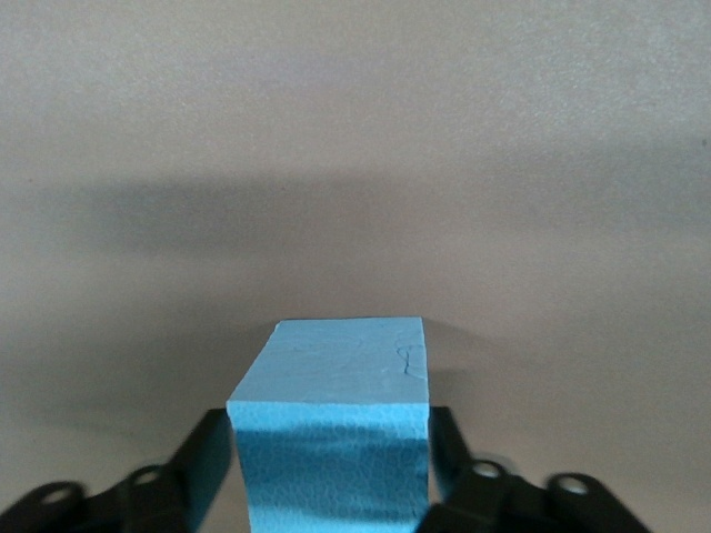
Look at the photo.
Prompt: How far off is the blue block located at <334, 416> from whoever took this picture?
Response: Approx. 12.7 centimeters.

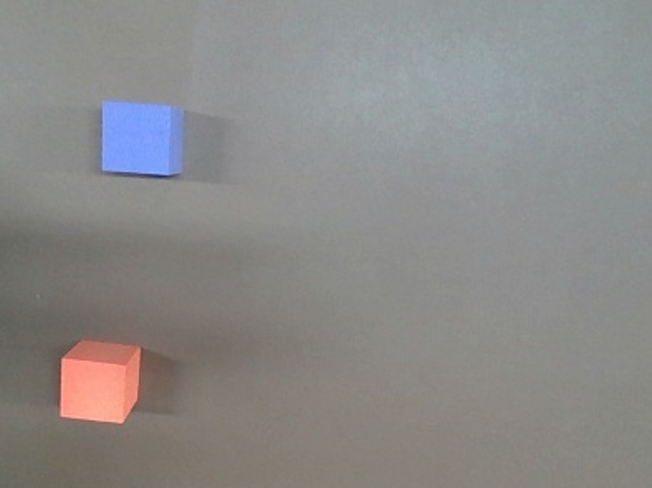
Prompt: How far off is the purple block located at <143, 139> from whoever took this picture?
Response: Approx. 56.3 centimeters.

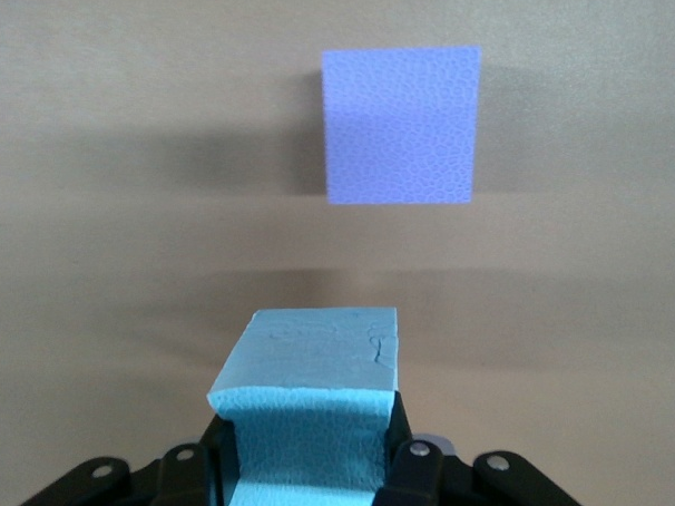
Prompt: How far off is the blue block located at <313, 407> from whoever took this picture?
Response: Approx. 13.5 centimeters.

